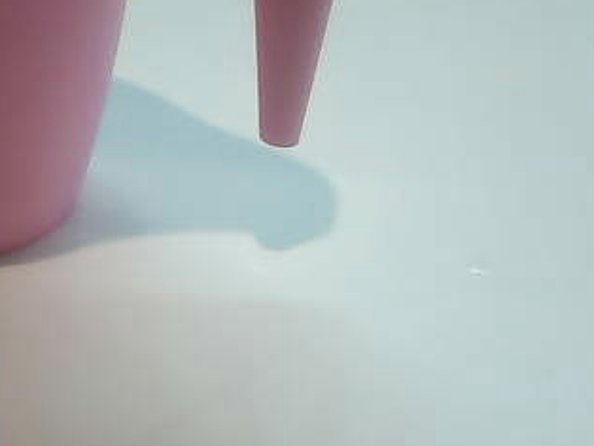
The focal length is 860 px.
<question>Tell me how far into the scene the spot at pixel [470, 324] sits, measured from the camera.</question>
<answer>29 centimetres</answer>
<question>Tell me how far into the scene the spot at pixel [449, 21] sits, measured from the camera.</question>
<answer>45 centimetres</answer>
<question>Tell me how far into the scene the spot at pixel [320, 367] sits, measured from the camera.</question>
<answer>27 centimetres</answer>
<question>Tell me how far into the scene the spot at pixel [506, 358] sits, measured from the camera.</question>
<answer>28 centimetres</answer>
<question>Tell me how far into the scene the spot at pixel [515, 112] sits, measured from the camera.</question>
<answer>39 centimetres</answer>
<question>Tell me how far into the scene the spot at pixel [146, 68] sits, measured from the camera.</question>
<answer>40 centimetres</answer>
